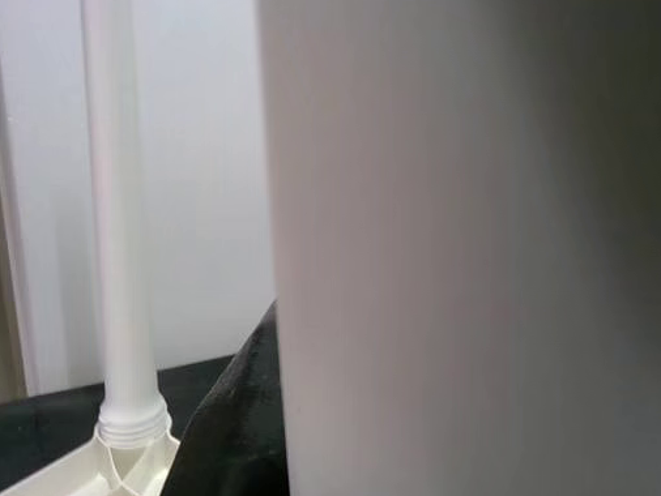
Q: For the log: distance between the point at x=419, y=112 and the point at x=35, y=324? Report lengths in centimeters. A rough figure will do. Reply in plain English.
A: A straight line from the point at x=419, y=112 to the point at x=35, y=324 would be 61 cm long.
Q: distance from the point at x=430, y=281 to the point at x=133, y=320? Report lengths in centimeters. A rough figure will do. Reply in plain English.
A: Going straight from the point at x=430, y=281 to the point at x=133, y=320 covers 35 cm.
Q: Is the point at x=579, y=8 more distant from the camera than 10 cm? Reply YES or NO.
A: NO
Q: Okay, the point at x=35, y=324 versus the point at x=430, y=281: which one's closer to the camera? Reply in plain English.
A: Depth-wise, of the point at x=35, y=324 and the point at x=430, y=281, the nearer is the point at x=430, y=281.
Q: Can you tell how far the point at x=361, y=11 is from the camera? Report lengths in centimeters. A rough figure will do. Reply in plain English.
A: Measured from the camera, the point at x=361, y=11 is 5 cm away.
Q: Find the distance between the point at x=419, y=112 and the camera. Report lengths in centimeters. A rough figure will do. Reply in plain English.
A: The camera sees the point at x=419, y=112 at a depth of 5 cm.
